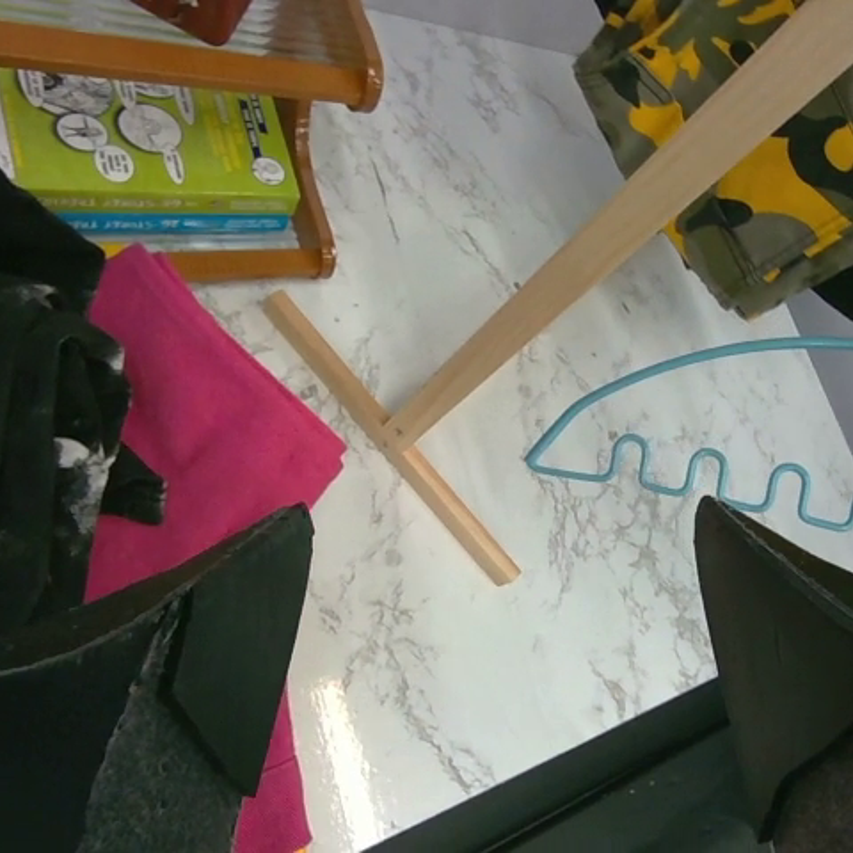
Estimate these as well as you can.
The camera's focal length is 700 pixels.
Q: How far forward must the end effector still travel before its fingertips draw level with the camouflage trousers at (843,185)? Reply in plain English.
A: Around 0.326 meters to go.
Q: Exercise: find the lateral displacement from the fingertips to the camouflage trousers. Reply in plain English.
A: Best guess: 0.220 meters right.
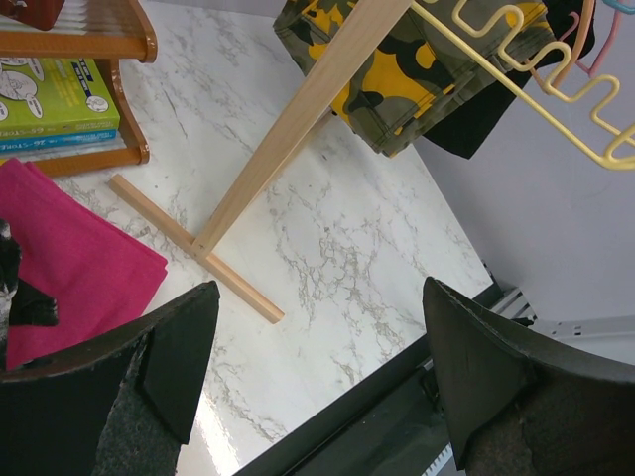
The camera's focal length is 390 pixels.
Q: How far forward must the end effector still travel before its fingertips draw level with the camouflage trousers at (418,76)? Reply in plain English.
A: Around 0.360 meters to go.
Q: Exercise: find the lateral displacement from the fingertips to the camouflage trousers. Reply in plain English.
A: Best guess: 0.115 meters right.
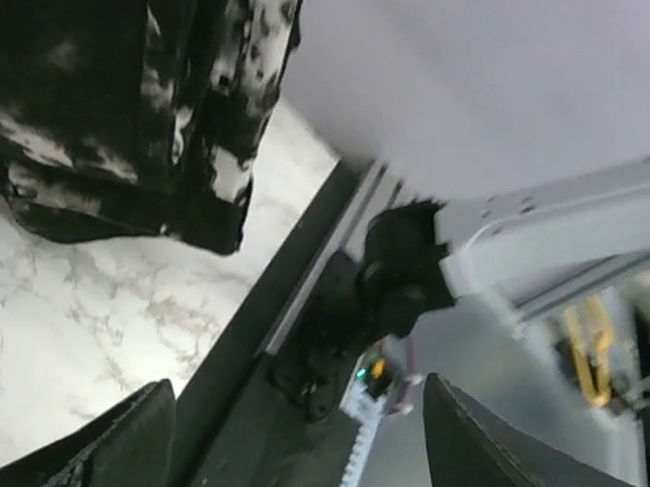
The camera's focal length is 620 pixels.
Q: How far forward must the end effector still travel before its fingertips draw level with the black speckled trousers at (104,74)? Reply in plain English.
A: Around 0.192 meters to go.
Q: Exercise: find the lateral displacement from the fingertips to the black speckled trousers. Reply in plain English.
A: Best guess: 0.092 meters left.
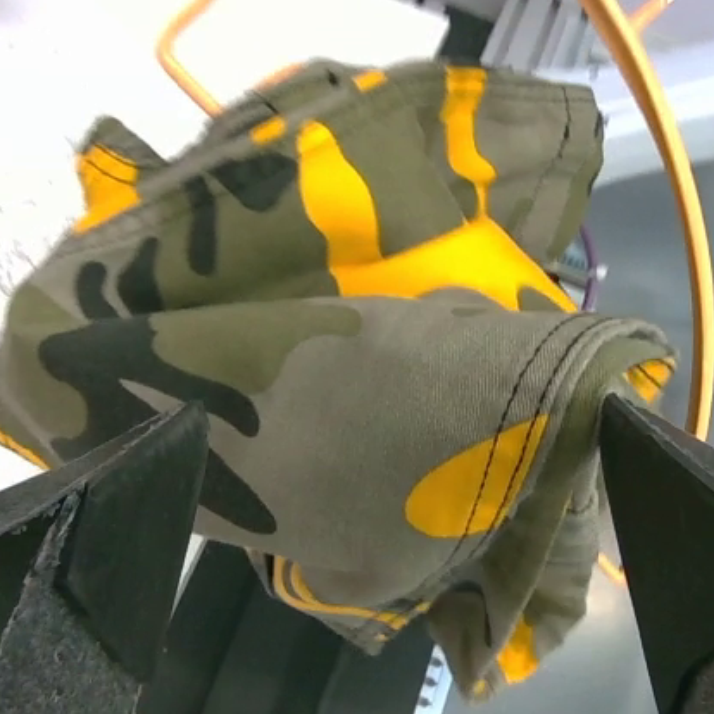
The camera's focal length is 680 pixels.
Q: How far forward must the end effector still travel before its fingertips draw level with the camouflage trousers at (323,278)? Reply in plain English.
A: Around 0.058 meters to go.
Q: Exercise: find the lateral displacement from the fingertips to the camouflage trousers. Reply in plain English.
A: Best guess: 0.023 meters left.
